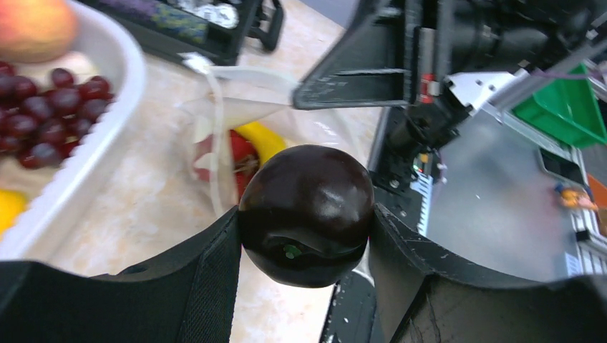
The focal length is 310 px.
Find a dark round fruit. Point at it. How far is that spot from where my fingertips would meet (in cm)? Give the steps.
Where the fingertips would meet: pixel (308, 211), depth ≈ 14.9 cm
Dark round fruit: pixel (306, 201), depth ≈ 11.9 cm
Forward = object depth - fingertip depth = 11.9 - 14.9 = -3.0 cm
Right of the fingertips ≈ -0.1 cm
Down from the fingertips ≈ -0.8 cm
Total distance = √(forward² + right² + down²) = √((-3.0)² + (-0.1)² + (-0.8)²) = 3.1 cm
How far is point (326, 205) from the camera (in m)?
0.119
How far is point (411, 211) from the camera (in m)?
0.523
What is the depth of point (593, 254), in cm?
66.2
